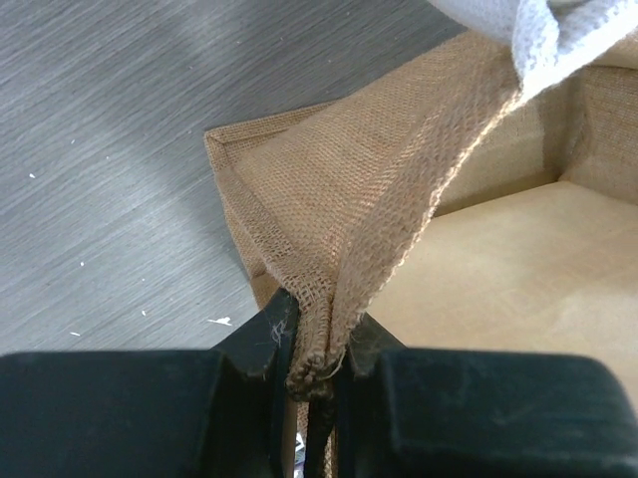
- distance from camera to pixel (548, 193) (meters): 0.36
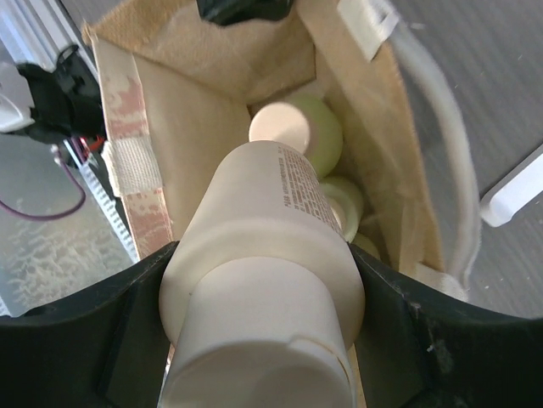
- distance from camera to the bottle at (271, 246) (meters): 0.10
